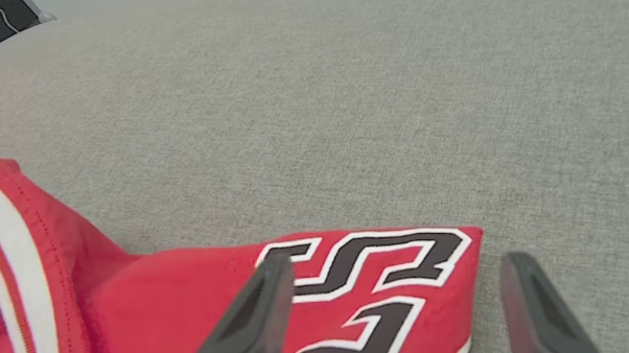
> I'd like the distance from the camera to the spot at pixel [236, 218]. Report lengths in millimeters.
242 mm
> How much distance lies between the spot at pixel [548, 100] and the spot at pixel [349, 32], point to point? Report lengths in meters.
0.141 m
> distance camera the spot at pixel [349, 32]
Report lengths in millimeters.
318 mm
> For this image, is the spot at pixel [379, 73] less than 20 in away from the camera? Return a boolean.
True
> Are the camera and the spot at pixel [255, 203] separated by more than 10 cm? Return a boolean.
True
